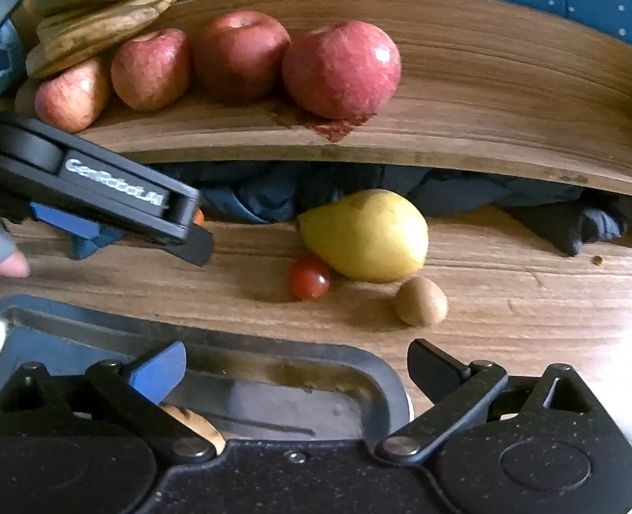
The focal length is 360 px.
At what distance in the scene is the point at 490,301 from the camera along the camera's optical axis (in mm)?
202

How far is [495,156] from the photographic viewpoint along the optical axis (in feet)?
0.60

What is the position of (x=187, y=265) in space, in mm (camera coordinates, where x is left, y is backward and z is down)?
(87, -232, 6)

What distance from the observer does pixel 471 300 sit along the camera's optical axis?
20.3cm

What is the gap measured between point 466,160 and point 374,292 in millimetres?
94

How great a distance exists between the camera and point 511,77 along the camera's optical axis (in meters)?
0.23

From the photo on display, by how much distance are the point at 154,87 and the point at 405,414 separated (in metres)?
0.25

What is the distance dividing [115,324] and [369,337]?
149 mm

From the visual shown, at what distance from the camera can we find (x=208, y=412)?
0.17 metres

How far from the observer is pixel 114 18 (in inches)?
6.83

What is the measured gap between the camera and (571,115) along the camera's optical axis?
20.9 centimetres

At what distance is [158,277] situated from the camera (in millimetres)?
227

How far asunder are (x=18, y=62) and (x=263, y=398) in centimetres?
37.1

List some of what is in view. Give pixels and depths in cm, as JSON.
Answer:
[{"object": "yellow pear", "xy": [364, 236], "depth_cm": 18.3}, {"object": "raised wooden shelf", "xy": [508, 84], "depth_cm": 23.1}, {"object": "table", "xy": [532, 291], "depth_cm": 20.3}, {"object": "cherry tomato", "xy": [309, 279], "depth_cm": 19.9}, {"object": "small brown kiwi-like fruit", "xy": [421, 296], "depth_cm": 18.3}]

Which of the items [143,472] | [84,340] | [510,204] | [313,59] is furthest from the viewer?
[510,204]

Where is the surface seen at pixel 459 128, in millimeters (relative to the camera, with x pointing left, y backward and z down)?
(-89, -198, -78)

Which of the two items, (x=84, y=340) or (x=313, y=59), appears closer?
(x=313, y=59)

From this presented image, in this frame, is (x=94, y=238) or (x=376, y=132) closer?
(x=376, y=132)
